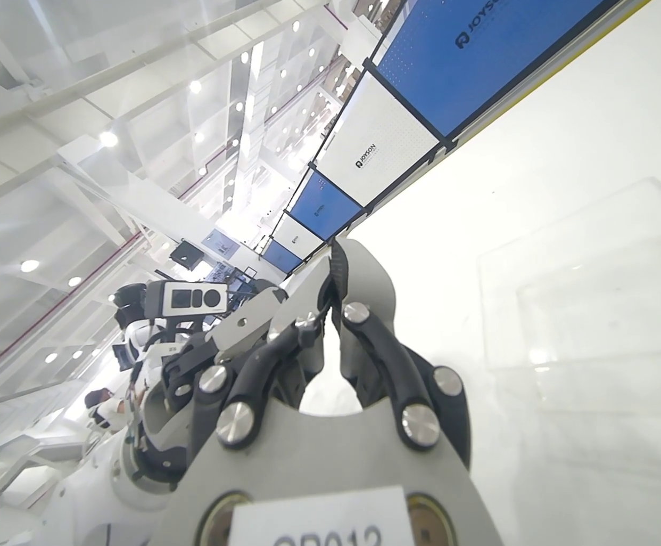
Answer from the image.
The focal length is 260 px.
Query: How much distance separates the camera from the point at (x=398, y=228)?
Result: 47 centimetres
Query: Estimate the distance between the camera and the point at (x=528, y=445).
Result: 13 centimetres
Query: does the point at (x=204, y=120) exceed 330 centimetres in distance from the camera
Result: Yes
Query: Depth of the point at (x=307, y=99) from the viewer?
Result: 667 centimetres
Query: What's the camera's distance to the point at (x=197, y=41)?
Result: 476 centimetres
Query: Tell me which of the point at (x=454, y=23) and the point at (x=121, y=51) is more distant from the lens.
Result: The point at (x=121, y=51)
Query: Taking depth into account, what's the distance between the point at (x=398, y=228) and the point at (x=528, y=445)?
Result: 38 centimetres
